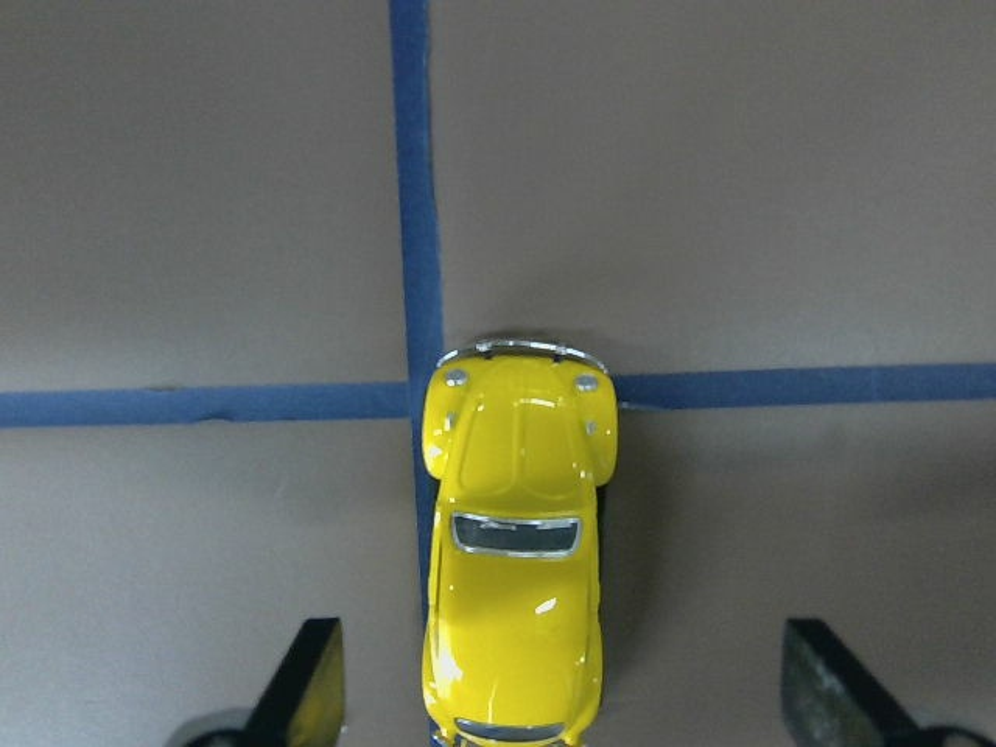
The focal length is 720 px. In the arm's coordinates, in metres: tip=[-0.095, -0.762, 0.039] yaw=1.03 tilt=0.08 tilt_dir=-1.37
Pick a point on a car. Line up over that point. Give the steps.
Car: pixel (512, 593)
Where the gripper would land: (558, 634)
Offset right in the image ≈ -0.010 m
Offset up in the image ≈ 0.010 m
Image right, in the arm's axes = (cos(yaw), sin(yaw)) = (cos(1.03), sin(1.03)) = (0.515, 0.857)
Image up, in the arm's axes = (-sin(yaw), cos(yaw)) = (-0.857, 0.515)
Move = offset right × image right + offset up × image up = -0.010 × (0.515, 0.857) + 0.010 × (-0.857, 0.515) = (-0.014, -0.003) m
Goal = tip + move = (-0.095, -0.762) + (-0.014, -0.003) = (-0.109, -0.765) m
Length of the move = √((-0.014)² + (-0.003)²) = 0.014 m
Lined up already (within 0.02 m)? 0.014 < 0.02, so yes
